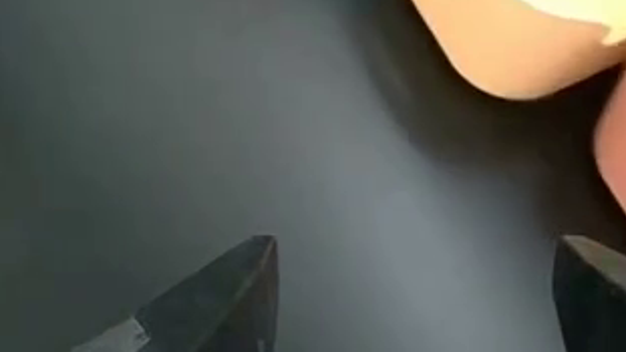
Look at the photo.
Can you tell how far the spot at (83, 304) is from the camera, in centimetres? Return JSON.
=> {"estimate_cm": 34.6}
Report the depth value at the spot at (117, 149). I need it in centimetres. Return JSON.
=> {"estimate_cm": 37.7}
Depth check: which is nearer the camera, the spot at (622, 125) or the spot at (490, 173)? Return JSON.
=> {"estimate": "spot at (622, 125)"}
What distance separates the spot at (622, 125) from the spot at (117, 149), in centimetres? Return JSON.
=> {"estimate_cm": 27.2}
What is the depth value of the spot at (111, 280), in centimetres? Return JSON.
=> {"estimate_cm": 35.0}
